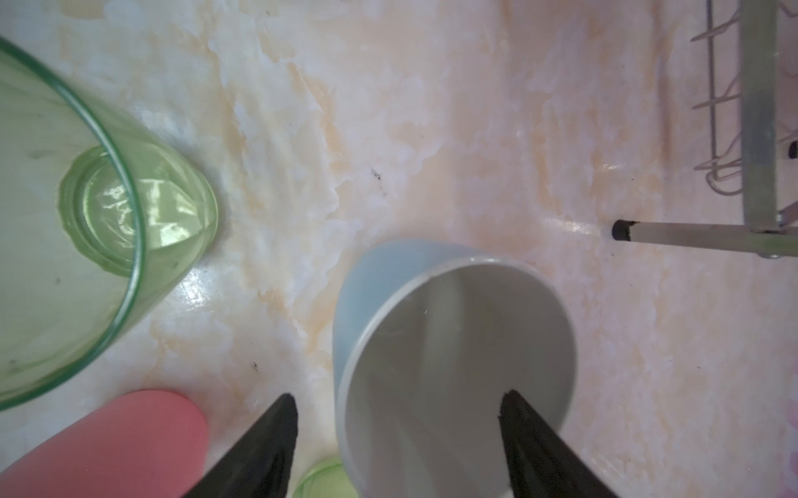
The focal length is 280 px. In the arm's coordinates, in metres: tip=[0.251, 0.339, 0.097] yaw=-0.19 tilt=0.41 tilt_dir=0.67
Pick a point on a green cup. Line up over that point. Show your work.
Green cup: at (109, 206)
Spot straight below the gripper: (355, 312)
Offset right in the image ≈ -0.117 m
Offset up in the image ≈ 0.064 m
Image right, in the arm's axes = (cos(yaw), sin(yaw)) = (cos(-0.19), sin(-0.19)) = (0.982, -0.189)
Image up, in the arm's axes = (-sin(yaw), cos(yaw)) = (0.189, 0.982)
Move = offset right × image right + offset up × image up = -0.117 × (0.982, -0.189) + 0.064 × (0.189, 0.982) = (-0.103, 0.085) m
Target = tip + move = (0.251, 0.339) + (-0.103, 0.085) = (0.148, 0.424) m
Distance to move = √((-0.103)² + 0.085²) = 0.134 m
Already lined up (within 0.02 m)? 0.134 ≥ 0.02, so no
